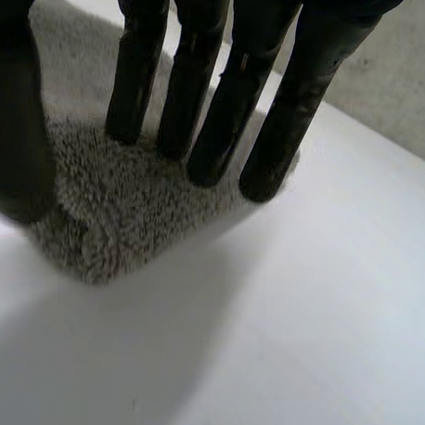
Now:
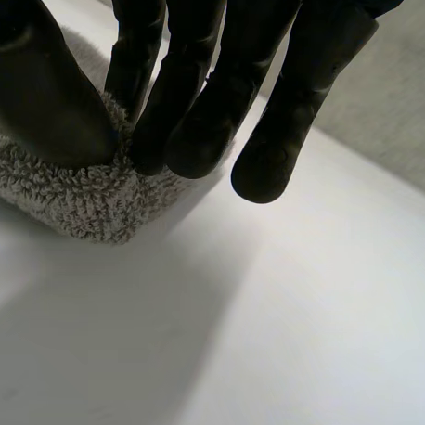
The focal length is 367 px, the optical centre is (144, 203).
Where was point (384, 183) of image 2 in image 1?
out of view
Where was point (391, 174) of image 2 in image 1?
out of view
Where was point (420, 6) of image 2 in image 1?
out of view
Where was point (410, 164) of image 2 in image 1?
out of view
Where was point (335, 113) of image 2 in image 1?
[402, 118]
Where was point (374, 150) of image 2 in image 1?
out of view
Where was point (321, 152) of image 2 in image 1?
[386, 160]
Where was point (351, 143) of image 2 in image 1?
[418, 149]
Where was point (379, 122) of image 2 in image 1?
out of view
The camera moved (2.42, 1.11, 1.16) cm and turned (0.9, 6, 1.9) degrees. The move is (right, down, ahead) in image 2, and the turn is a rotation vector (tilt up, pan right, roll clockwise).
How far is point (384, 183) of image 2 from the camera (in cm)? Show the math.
Same point in image 1: out of view, so can't triangulate
Depth by eye ≈ 51.3 cm
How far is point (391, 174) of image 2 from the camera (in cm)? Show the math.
Same point in image 1: out of view, so can't triangulate
Depth by eye ≈ 55.7 cm
